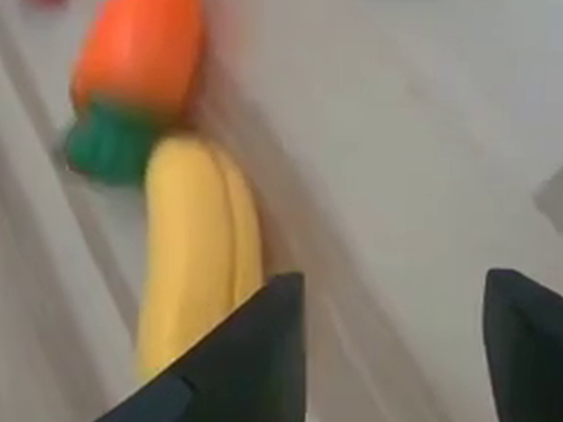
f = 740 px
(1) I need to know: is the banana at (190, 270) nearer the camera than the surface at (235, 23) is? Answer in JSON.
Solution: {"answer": true}
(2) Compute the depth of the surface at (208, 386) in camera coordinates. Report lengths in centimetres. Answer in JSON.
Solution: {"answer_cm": 7.1}
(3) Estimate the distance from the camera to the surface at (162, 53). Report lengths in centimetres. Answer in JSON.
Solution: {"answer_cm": 25.0}
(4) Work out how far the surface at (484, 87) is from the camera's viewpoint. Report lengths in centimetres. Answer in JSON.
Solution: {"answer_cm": 22.0}
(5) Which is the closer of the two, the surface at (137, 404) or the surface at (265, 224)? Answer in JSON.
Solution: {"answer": "surface at (137, 404)"}
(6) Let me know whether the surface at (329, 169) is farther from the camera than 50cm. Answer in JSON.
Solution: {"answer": false}
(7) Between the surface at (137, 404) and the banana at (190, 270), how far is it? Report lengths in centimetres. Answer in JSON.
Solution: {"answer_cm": 15.2}
